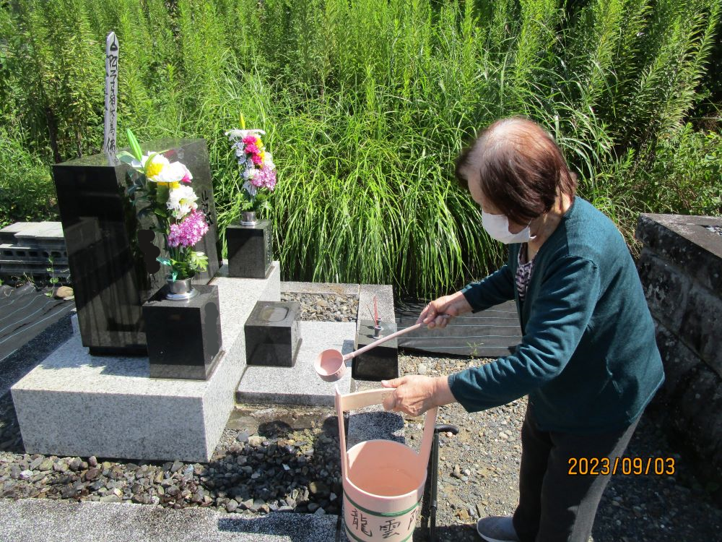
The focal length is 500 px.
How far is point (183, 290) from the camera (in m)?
2.275
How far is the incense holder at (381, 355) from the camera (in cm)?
277.9
